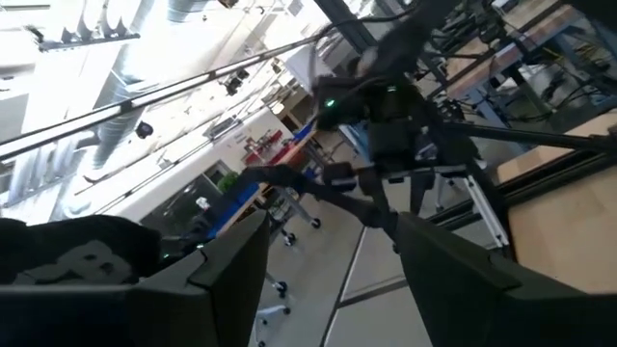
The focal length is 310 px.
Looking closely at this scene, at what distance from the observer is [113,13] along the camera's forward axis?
85.39 inches

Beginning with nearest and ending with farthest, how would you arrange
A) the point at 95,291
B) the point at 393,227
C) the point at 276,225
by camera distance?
the point at 95,291
the point at 393,227
the point at 276,225

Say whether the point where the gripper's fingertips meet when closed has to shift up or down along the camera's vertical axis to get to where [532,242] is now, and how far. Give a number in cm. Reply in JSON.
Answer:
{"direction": "down", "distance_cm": 10.8}

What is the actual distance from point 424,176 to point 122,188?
5.21 metres

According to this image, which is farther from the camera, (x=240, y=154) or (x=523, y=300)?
(x=240, y=154)

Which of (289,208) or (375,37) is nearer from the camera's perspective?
(375,37)

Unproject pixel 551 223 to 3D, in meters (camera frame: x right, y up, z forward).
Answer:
(0.436, -0.092, 0.552)

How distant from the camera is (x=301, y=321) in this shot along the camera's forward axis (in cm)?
274.1

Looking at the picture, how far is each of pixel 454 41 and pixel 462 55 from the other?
0.96 meters

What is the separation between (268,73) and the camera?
5269 millimetres

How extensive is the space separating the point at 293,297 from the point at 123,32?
9.259 ft

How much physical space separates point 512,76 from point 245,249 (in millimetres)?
3529

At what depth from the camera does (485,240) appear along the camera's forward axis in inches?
25.04

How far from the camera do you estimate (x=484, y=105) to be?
1726 mm

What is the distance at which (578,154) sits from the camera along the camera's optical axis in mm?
601

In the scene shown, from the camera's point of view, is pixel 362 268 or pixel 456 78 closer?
pixel 456 78

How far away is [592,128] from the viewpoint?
664 millimetres

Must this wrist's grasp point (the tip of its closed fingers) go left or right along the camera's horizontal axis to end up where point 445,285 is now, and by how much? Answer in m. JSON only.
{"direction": "right", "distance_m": 0.023}

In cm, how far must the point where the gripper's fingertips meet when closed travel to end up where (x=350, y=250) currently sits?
317.5

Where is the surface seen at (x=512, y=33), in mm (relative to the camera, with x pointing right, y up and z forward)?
(1081, 727, 1631)

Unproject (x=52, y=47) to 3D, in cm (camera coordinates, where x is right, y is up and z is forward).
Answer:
(-162.7, 79.1, 198.4)

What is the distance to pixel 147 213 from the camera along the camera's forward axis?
15.674 feet

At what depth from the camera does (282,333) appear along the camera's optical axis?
9.176 ft

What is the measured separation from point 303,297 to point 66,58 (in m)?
2.79

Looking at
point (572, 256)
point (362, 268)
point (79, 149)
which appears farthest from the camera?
point (79, 149)

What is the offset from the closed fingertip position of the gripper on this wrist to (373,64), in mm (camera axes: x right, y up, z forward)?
(78, 161, 306)

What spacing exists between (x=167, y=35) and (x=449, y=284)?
11.054 feet
